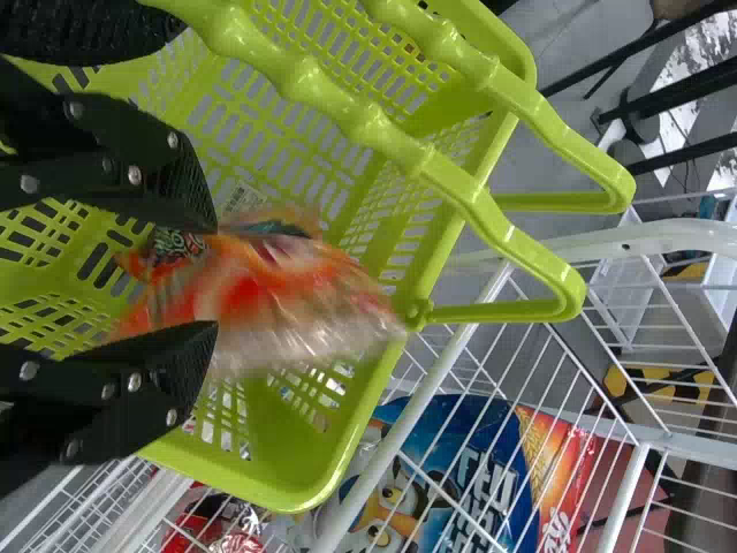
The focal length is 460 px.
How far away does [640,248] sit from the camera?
305 millimetres

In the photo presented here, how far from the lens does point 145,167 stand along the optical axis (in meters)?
0.132

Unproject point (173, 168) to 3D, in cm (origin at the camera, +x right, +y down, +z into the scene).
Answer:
(-6.5, -3.4, 14.7)

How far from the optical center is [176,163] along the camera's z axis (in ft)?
0.479

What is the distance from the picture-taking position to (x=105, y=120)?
4.55 inches

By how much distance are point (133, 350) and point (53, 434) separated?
0.103 ft

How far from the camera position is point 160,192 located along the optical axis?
0.462ft

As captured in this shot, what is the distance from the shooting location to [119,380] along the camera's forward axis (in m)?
0.118

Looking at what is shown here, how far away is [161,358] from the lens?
13.3 centimetres

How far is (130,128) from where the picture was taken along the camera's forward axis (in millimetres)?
124

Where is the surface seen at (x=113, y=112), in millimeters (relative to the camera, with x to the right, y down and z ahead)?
(-68, -42, 118)

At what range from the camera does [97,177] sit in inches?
4.59

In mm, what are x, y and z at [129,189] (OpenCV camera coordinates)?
(-69, -24, 128)
